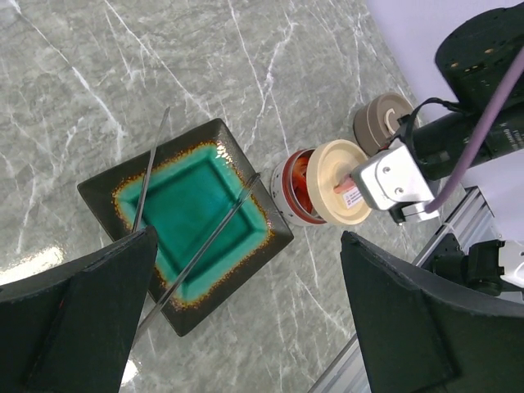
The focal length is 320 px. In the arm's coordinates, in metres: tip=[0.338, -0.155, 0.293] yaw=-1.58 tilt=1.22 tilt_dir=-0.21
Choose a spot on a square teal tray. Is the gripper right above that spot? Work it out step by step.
Square teal tray: pixel (201, 171)
Going straight down, the gripper lands at: (146, 269)
Offset right in the image ≈ 0.054 m
Offset up in the image ≈ 0.132 m
Image right, in the arm's axes = (cos(yaw), sin(yaw)) = (cos(-1.58), sin(-1.58)) = (-0.009, -1.000)
Image up, in the arm's axes = (-sin(yaw), cos(yaw)) = (1.000, -0.009)
Move = offset right × image right + offset up × image up = 0.054 × (-0.009, -1.000) + 0.132 × (1.000, -0.009) = (0.132, -0.055) m
Goal = tip + move = (0.338, -0.155) + (0.132, -0.055) = (0.470, -0.210) m
Distance to move = √(0.132² + (-0.055)²) = 0.143 m
Lined up (within 0.02 m)? 0.143 ≥ 0.02, so no
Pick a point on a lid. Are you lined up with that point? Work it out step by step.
Lid: pixel (337, 157)
Going straight down, the gripper lands at: (146, 269)
Offset right in the image ≈ 0.210 m
Offset up in the image ≈ 0.150 m
Image right, in the arm's axes = (cos(yaw), sin(yaw)) = (cos(-1.58), sin(-1.58)) = (-0.009, -1.000)
Image up, in the arm's axes = (-sin(yaw), cos(yaw)) = (1.000, -0.009)
Move = offset right × image right + offset up × image up = 0.210 × (-0.009, -1.000) + 0.150 × (1.000, -0.009) = (0.148, -0.211) m
Goal = tip + move = (0.338, -0.155) + (0.148, -0.211) = (0.486, -0.366) m
Distance to move = √(0.148² + (-0.211)²) = 0.258 m
Lined up (within 0.02 m)? 0.258 ≥ 0.02, so no
